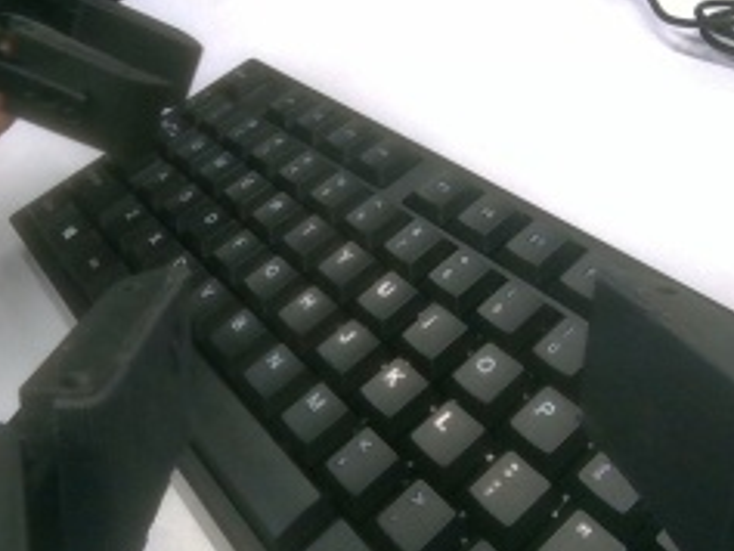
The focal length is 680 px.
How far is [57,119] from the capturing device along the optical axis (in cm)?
17.1

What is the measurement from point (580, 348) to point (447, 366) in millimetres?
33

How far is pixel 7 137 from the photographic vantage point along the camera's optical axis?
33.3 cm

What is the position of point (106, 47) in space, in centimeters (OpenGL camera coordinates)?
(-8.4, 7.3, -21.0)

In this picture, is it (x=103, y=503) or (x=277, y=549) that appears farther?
(x=277, y=549)

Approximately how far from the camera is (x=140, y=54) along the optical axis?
0.694 feet

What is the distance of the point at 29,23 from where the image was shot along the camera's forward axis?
164 mm

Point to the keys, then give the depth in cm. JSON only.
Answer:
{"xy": [382, 286], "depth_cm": 19.5}

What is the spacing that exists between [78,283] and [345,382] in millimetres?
109

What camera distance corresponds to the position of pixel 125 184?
0.856 feet

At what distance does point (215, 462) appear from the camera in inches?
6.76

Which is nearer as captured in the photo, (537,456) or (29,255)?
(537,456)

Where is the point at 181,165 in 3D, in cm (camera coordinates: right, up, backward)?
(-7.3, 4.3, -25.9)

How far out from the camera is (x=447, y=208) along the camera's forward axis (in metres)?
0.211

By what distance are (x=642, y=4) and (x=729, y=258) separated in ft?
0.505

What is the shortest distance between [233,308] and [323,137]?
0.083 meters

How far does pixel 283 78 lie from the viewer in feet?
0.936

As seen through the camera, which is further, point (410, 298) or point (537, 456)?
point (410, 298)
